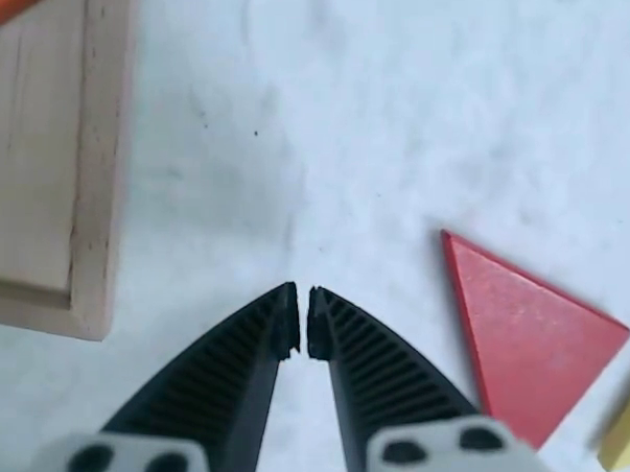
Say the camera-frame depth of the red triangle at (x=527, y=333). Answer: Approx. 14.3 centimeters.
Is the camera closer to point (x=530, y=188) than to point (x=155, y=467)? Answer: No.
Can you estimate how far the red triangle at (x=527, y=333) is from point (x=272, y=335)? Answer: Approx. 8.2 centimeters.
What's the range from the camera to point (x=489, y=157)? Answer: Approx. 13.5 centimeters.
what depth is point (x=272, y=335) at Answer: Approx. 11.0 centimeters.
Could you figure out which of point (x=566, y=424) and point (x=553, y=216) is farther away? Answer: Point (x=566, y=424).
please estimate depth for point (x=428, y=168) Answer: Approx. 13.6 centimeters.
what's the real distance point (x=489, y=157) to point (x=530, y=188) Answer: Approx. 1.6 centimeters.
